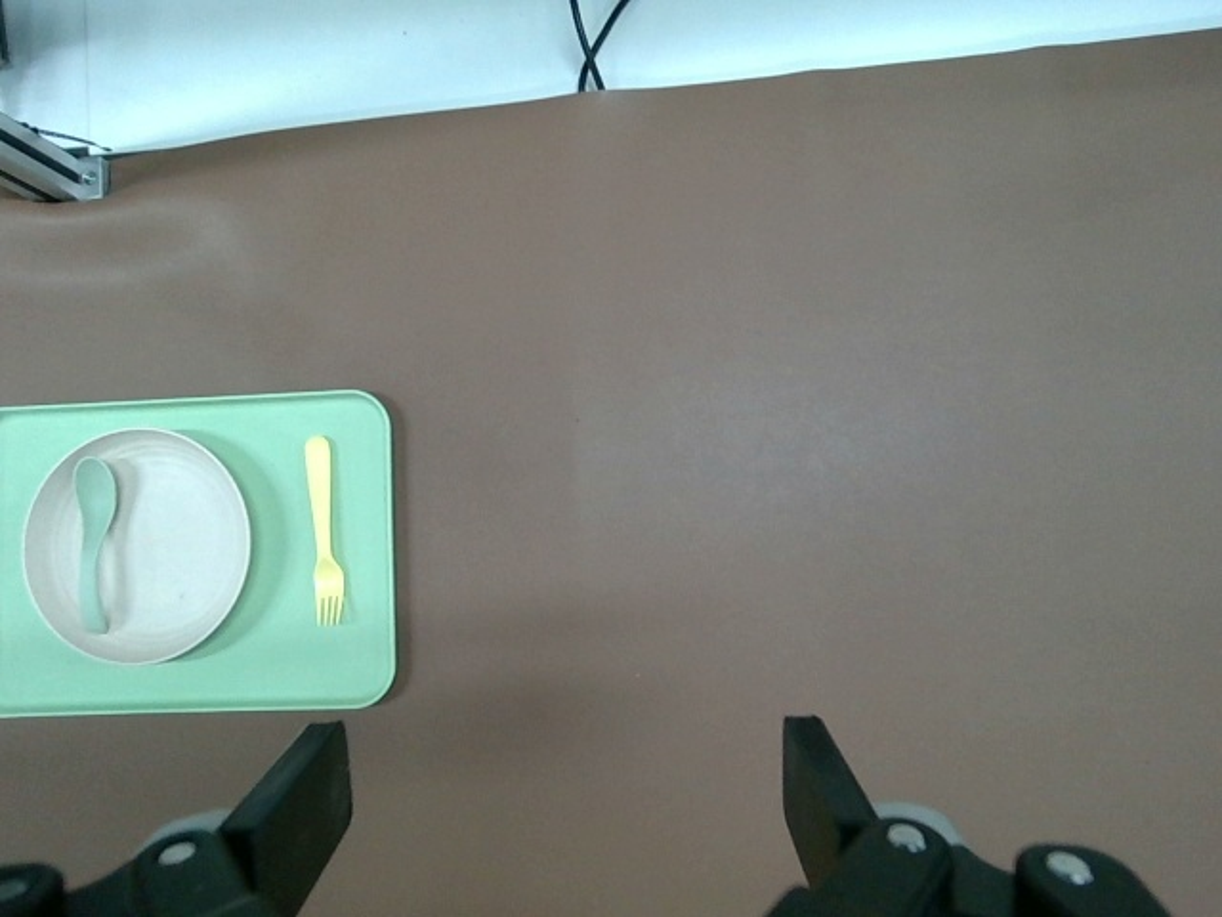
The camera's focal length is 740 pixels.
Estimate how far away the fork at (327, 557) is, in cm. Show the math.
Actual size ≈ 16.0 cm
Edge pixels: (318, 436), (332, 624)
Size in pixels = √((332 − 318)² + (624 − 436)²) = 189 px
Distance = focal length × actual size ÷ size in pixels = 740 × 16.0 ÷ 189 = 62.6 cm
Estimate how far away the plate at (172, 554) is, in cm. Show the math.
Actual size ≈ 20.0 cm
Edge pixels: (136, 428), (136, 665)
Size in pixels = 665 − 428 = 237 px
Distance = focal length × actual size ÷ size in pixels = 740 × 20.0 ÷ 237 = 62.4 cm
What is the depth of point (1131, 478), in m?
0.59
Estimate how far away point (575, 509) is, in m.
0.61
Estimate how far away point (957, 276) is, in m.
0.61
